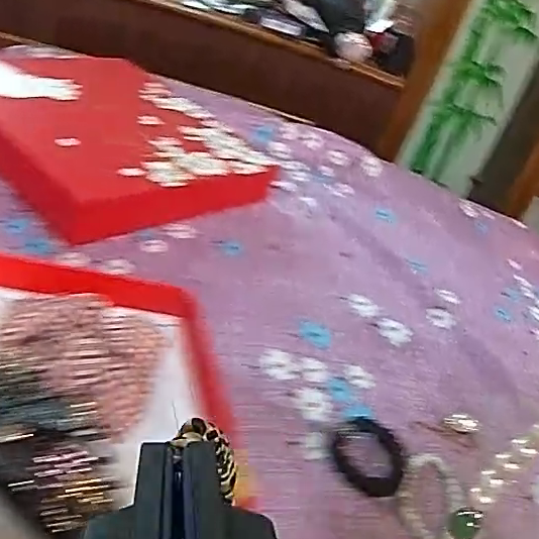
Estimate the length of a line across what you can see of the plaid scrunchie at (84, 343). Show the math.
Actual size ≈ 7.8 cm
Opposite edges: (9, 306), (149, 390)
Size in the image = √((149 − 9)² + (390 − 306)²) = 163 px
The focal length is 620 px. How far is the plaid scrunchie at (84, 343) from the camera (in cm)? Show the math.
Depth = focal length × actual size / size in the image = 620 × 7.8 / 163 = 29.7 cm
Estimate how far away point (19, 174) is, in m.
0.427
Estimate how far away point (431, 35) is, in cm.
78.9
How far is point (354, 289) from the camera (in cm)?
49.1
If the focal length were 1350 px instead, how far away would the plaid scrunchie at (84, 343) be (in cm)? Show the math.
Depth = focal length × actual size / size in the image = 1350 × 7.8 / 163 = 64.6 cm
